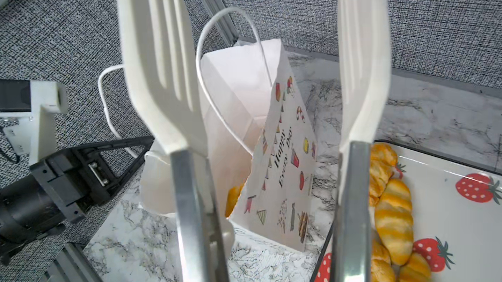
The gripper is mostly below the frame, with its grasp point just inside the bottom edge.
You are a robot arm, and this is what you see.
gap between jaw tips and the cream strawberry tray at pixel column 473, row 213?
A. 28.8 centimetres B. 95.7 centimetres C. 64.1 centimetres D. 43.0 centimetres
D. 43.0 centimetres
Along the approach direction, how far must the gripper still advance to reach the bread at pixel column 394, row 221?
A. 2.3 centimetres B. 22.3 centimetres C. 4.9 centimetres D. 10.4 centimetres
B. 22.3 centimetres
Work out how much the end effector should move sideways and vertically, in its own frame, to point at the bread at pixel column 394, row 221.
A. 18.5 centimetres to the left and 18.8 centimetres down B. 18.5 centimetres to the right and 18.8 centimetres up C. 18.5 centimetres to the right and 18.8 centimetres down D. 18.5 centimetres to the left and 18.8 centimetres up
C. 18.5 centimetres to the right and 18.8 centimetres down
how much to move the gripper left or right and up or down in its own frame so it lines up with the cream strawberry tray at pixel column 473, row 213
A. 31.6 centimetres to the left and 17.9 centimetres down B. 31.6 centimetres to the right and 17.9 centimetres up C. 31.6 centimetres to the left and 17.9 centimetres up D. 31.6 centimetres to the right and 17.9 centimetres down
D. 31.6 centimetres to the right and 17.9 centimetres down
